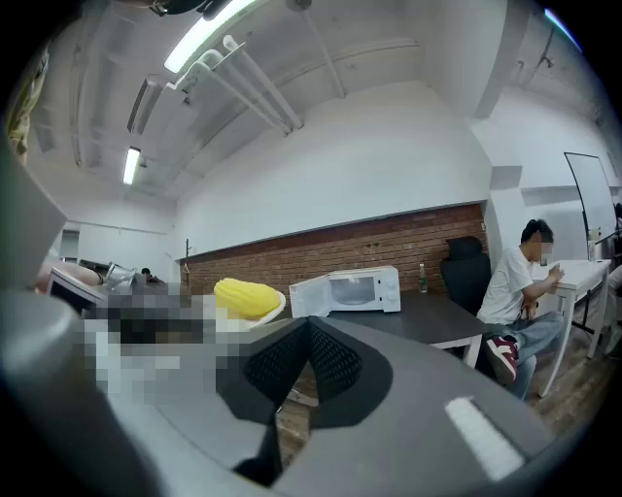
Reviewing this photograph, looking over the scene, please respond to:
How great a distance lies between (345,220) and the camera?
4.100 feet

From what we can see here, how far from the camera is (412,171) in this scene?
1.015 m

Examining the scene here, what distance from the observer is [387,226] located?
120.7 cm

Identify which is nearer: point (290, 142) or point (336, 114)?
point (336, 114)

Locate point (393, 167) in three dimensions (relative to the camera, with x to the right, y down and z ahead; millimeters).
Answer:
(712, -689, 1085)

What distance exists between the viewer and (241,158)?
1.972m

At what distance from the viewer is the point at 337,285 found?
92.7 centimetres

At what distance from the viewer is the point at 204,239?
7.467ft

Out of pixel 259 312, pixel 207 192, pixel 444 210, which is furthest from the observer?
pixel 207 192

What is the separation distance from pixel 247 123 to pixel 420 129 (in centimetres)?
216.0

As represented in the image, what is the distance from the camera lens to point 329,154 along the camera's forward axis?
1343mm

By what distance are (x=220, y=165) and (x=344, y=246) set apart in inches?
104.32

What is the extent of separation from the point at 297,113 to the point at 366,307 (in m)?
2.360

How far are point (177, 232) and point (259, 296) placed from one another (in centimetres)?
443.8

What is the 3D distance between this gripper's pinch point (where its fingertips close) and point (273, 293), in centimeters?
14.1

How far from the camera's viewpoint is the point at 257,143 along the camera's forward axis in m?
1.852

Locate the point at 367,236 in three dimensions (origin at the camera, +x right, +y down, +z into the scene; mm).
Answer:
(516, -94, 1279)

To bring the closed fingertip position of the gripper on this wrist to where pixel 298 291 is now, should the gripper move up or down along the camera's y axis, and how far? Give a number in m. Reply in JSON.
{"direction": "down", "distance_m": 0.148}

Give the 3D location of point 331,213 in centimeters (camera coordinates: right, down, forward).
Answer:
(19.0, -30.7, 130.6)

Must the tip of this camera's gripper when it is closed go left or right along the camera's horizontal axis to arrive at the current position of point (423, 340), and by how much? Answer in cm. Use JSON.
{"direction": "right", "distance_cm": 43.0}

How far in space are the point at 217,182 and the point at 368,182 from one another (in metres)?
2.477

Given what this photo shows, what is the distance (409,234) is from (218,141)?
2.925 meters

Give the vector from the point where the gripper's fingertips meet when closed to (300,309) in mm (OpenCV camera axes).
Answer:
(-39, 227, 520)

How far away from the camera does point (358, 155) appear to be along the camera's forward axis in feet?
4.005

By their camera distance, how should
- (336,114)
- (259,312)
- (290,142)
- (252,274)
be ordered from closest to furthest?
(259,312) → (336,114) → (290,142) → (252,274)

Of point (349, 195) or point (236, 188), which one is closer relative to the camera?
point (349, 195)

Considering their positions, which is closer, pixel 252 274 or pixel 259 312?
pixel 259 312
